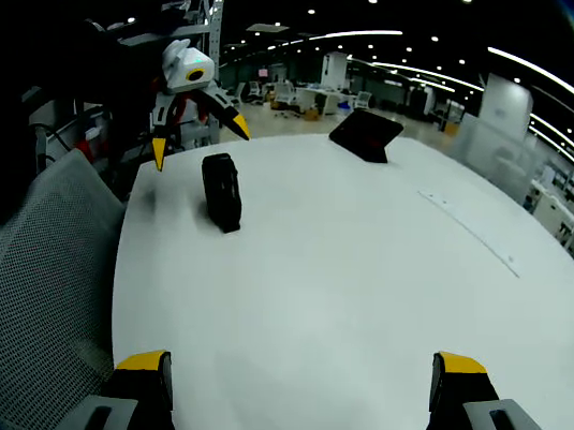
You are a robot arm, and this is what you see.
distance from camera to the surface at x=422, y=194? Give it in cm.
=> 43.5
depth from camera for the surface at x=258, y=94
Give it in cm.
=> 481.1
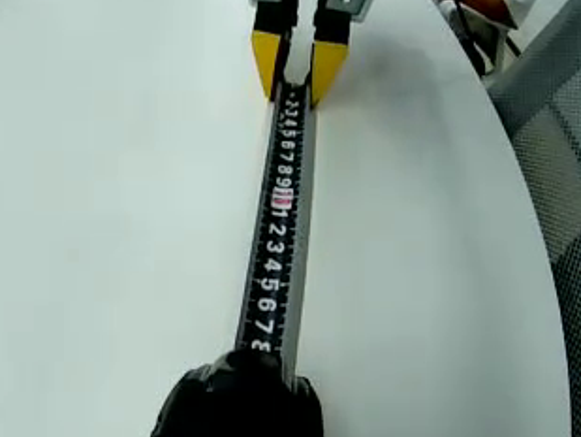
distance from camera to the surface at x=183, y=355? Give it in cm.
=> 17.0
depth from camera for the surface at x=309, y=121
Give it in cm.
=> 26.3
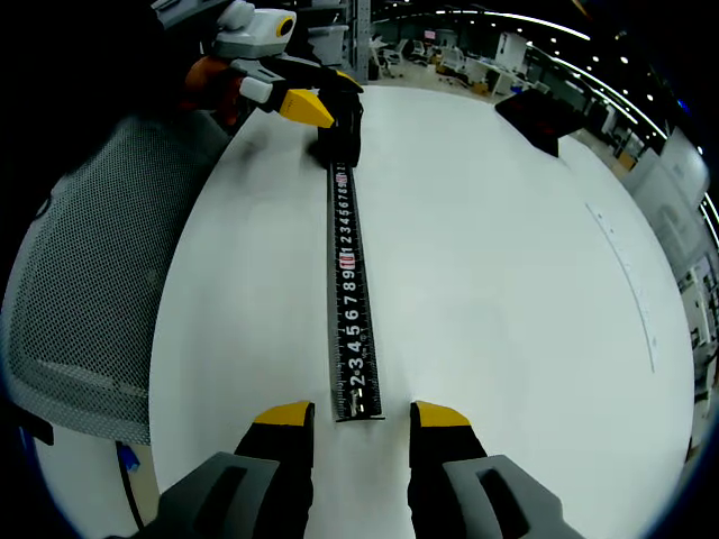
distance from camera to the surface at x=481, y=365? Give it in cm.
=> 14.0
depth from camera for the surface at x=489, y=405
Give it in cm.
=> 12.7
